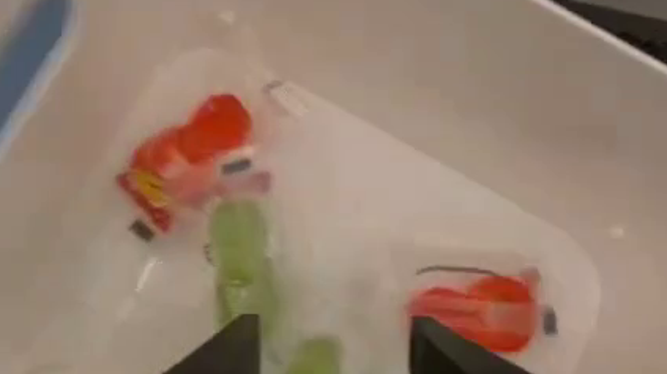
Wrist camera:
Compute the distance along the gripper's forward axis from the finger tips to the white bin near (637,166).
Options: 0.025 m | 0.059 m | 0.039 m
Answer: 0.039 m
You're trying to reach the white bin. Move left or right?
Options: left | right
Answer: right
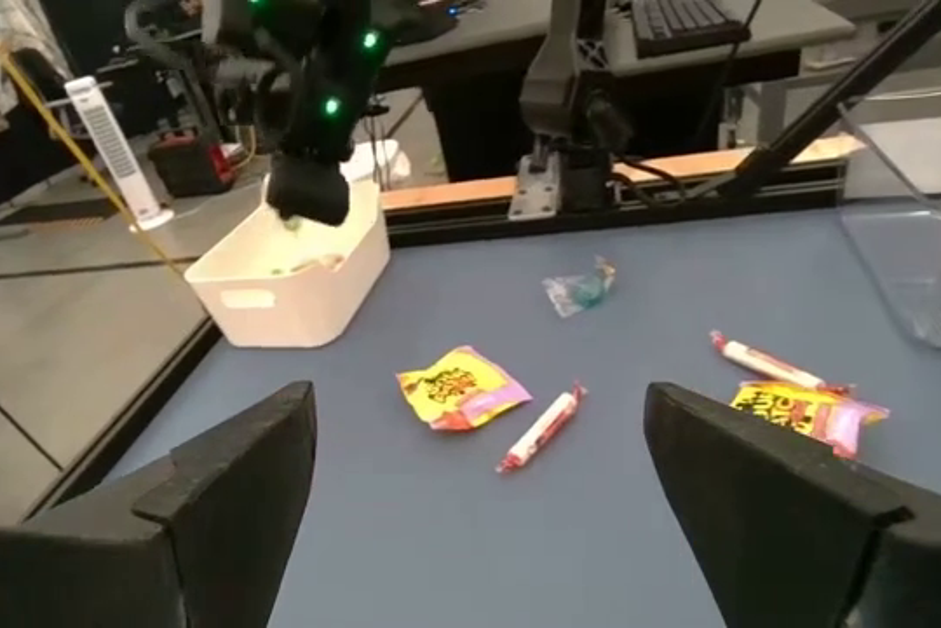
Compute the distance along the gripper's forward axis from the finger tips to the white bin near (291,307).
Options: 0.367 m | 0.209 m | 0.644 m
Answer: 0.367 m
You're trying to reach the white bin. Move left or right?
Options: left | right
Answer: left
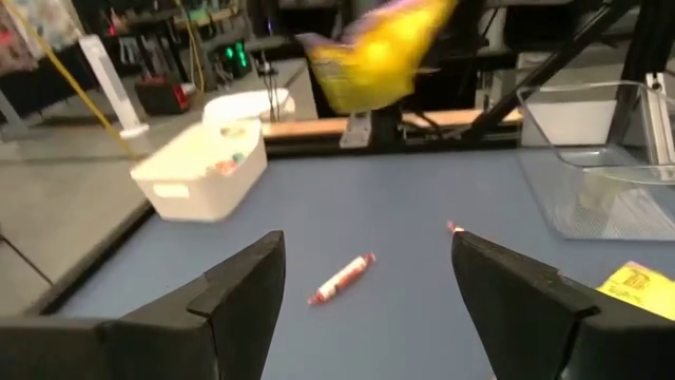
Compute the distance along the gripper's forward axis from the finger tips to the yellow packet near (638,285).
Options: 0.095 m | 0.157 m
Answer: 0.157 m
You're trying to reach the yellow packet near (638,285). Move left or right?
Options: right | left
Answer: right
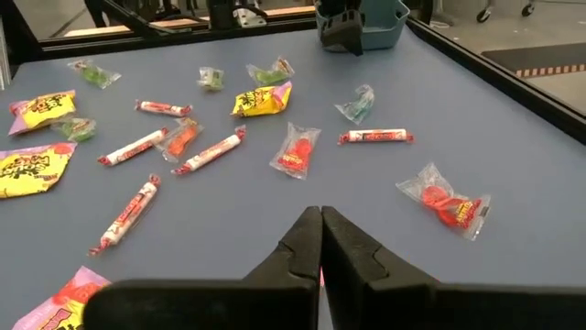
Compute the distance along the gripper's forward axis from the finger tips to the yellow packet near (263,101).
Options: 0.133 m | 0.279 m | 0.030 m | 0.063 m
Answer: 0.279 m
You're trying to reach the yellow packet near (263,101). Move left or right?
Options: left | right
Answer: left
